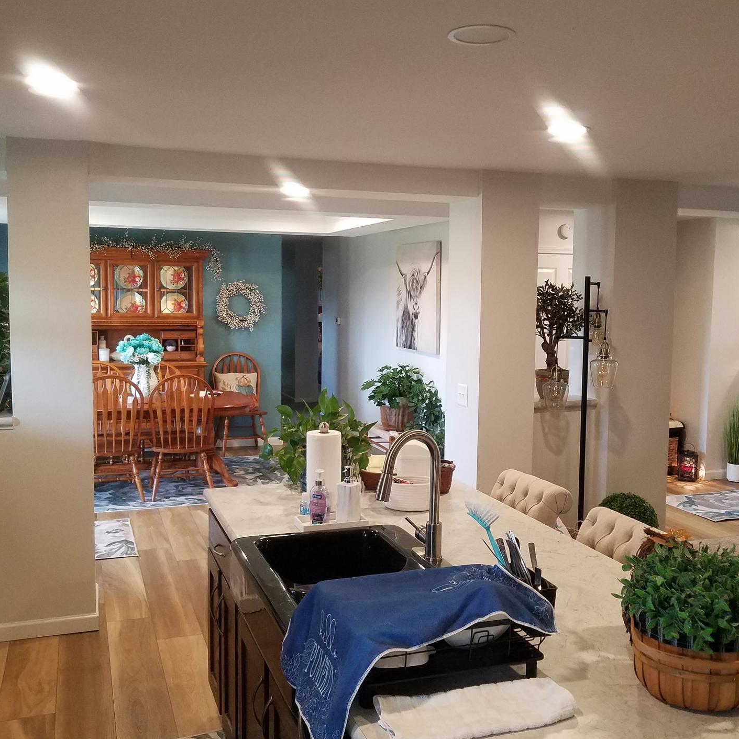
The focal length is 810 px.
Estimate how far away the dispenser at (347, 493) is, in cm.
291.4
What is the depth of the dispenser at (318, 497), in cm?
283.6
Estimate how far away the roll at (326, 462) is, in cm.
309.6
